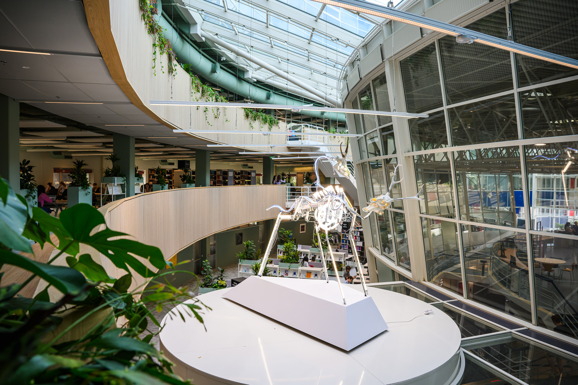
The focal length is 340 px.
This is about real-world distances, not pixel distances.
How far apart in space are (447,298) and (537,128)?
3532 mm

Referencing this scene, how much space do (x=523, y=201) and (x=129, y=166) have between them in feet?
30.6

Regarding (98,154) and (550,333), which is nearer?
(550,333)

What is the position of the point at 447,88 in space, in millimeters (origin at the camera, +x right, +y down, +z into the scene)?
(2837, -1866, 5988)

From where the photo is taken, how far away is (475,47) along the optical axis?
5379mm

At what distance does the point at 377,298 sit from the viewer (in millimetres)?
6398

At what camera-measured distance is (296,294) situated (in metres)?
5.11

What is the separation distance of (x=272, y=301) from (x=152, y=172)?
18.4m

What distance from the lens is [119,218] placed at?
507 cm

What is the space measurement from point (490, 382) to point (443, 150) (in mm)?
3770

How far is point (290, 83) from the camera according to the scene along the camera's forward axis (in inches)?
657

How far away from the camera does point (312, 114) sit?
21562 mm

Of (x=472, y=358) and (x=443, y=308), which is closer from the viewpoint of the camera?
(x=472, y=358)

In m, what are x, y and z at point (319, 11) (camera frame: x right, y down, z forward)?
(0.82, -4.84, 8.95)

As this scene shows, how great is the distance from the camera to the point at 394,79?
7086mm

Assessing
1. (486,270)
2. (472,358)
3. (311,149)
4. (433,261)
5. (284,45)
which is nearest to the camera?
(472,358)

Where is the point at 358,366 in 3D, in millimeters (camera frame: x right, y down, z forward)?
(803, 2016, 3891)

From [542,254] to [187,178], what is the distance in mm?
11473

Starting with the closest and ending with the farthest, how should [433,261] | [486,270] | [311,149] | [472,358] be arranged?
[472,358]
[486,270]
[433,261]
[311,149]

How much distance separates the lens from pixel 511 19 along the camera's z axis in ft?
15.5

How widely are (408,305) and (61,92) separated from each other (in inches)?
269

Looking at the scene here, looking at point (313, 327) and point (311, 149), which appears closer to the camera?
point (313, 327)

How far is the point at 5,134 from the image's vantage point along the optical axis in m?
5.61
